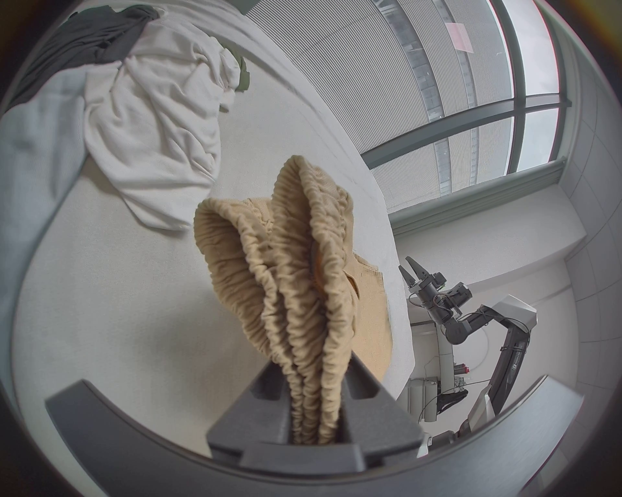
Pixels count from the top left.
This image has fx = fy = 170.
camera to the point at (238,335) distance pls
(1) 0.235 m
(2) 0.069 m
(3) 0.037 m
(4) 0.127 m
4
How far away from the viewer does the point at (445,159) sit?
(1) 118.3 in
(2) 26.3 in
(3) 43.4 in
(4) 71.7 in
3
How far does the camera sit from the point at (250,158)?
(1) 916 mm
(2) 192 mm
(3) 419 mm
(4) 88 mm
2
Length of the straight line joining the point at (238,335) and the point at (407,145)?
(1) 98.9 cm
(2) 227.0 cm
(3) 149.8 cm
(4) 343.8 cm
3
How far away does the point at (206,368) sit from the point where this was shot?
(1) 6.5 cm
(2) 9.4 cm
2
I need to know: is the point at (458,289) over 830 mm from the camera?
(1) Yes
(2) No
2
